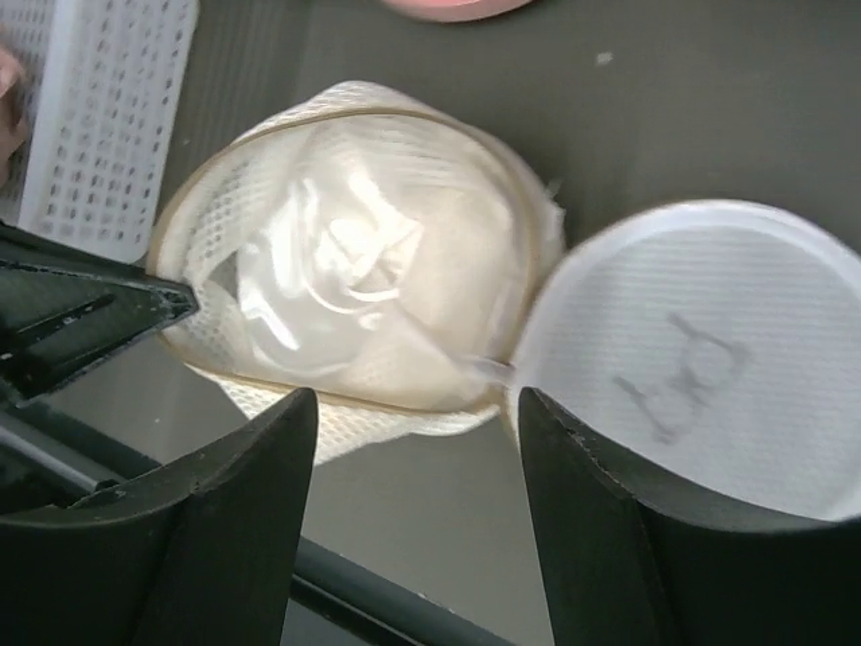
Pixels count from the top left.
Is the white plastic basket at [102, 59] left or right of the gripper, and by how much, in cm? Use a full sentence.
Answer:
The lateral shift required before the jaws line up with the white plastic basket at [102, 59] is 17.5 centimeters left.
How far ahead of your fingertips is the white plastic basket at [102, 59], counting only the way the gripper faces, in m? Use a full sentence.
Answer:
Projected onto the approach axis, the distance from the fingertips to the white plastic basket at [102, 59] comes to 0.217 meters.
